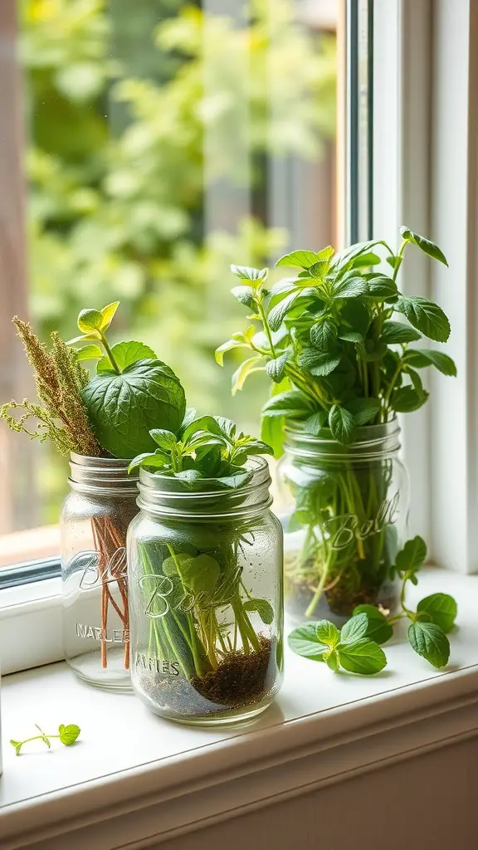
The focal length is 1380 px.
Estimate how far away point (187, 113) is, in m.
1.04
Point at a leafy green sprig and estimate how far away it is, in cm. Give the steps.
Pixel: (338, 338)
Endpoints: (221, 364), (441, 309)
Apparent size = sqrt((441 - 221)**2 + (364 - 309)**2) = 227 px
Physical size ~ 14.0 cm
Distance = focal length * physical size / apparent size = 1380 * 14.0 / 227 = 85.1 cm
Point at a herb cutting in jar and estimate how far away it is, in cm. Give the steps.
Pixel: (203, 575)
Endpoints: (193, 410), (206, 715)
Apparent size = sqrt((206 - 193)**2 + (715 - 410)**2) = 305 px
Physical size ~ 17.3 cm
Distance = focal length * physical size / apparent size = 1380 * 17.3 / 305 = 78.3 cm
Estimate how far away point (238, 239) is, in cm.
110.6
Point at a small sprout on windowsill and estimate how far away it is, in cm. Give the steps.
Pixel: (62, 735)
Endpoints: (11, 744), (80, 731)
Apparent size = sqrt((80 - 11)**2 + (744 - 731)**2) = 70 px
Physical size ~ 3.9 cm
Distance = focal length * physical size / apparent size = 1380 * 3.9 / 70 = 76.9 cm
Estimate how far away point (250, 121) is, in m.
1.10
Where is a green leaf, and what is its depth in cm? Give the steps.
Pixel: (134, 406)
Endpoints: (94, 431), (178, 379)
Apparent size = sqrt((178 - 94)**2 + (431 - 379)**2) = 99 px
Physical size ~ 5.7 cm
Distance = focal length * physical size / apparent size = 1380 * 5.7 / 99 = 79.5 cm
